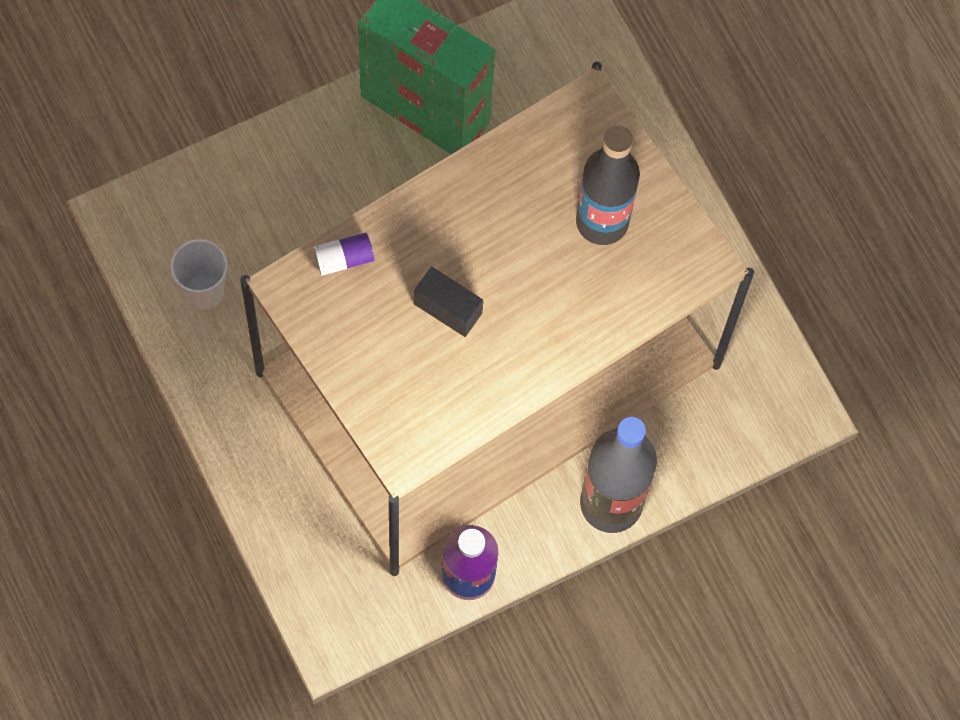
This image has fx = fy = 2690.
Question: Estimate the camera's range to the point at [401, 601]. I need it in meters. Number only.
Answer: 3.19

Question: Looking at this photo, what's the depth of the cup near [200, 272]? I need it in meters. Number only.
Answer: 3.30

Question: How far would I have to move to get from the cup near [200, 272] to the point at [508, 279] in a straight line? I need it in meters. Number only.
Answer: 0.50

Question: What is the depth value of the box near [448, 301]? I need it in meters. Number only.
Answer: 2.91

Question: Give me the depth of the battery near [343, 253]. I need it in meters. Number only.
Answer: 2.94

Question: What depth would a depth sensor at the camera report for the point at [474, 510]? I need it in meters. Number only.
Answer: 3.21

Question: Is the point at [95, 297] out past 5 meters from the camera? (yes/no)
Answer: No.

